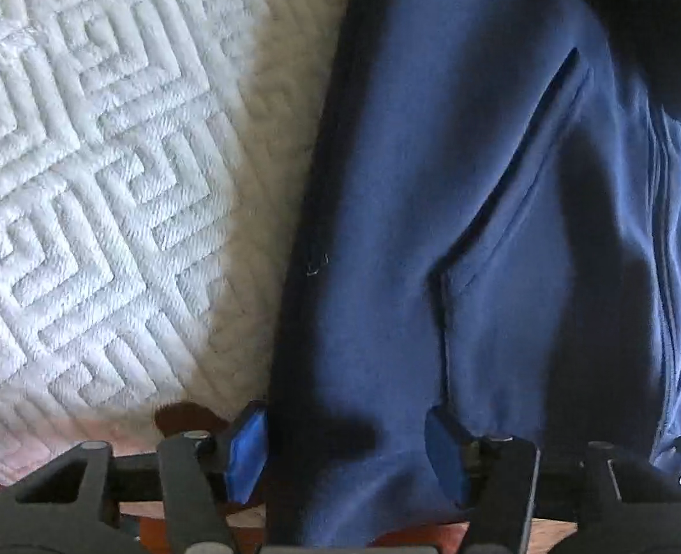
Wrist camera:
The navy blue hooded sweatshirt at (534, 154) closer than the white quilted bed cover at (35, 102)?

no

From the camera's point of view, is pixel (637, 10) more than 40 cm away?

no

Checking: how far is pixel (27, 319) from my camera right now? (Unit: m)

0.115

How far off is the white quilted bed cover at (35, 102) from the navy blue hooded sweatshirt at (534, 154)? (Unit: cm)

19.4

